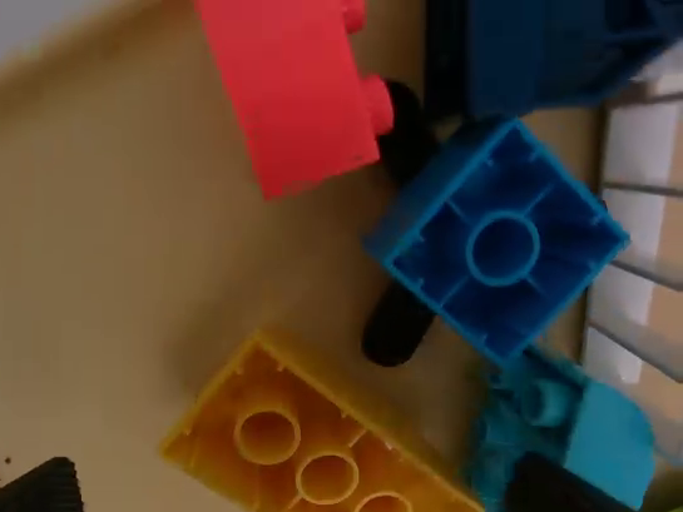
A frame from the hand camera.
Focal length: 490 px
Across and up/down, how far is the square blue plastic block located at (503, 249) from where the TCP is pointing in centimetres? Leave out the unit. Positive means right and up.
=> (4.0, 4.1)
From the wrist camera view, how far is the yellow-orange plastic block located at (330, 476) from the fingertips in centimetres? Leave out the unit.
=> 2.0
What is the projected distance from the fingertips to the square blue plastic block located at (503, 249) along the approach direction in centimetres? Leave out the unit.
=> 2.0
